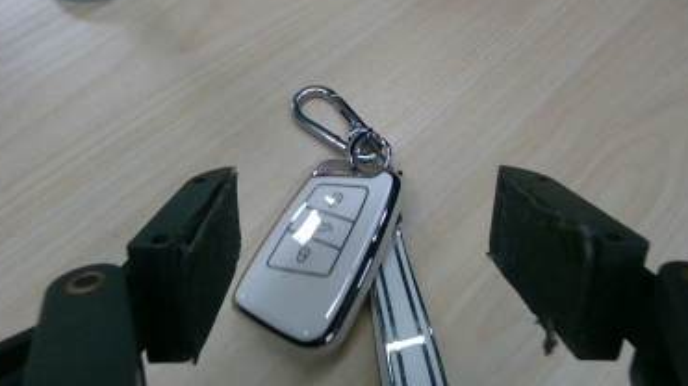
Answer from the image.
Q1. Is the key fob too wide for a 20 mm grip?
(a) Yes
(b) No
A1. a

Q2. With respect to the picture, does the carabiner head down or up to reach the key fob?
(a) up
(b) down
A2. b

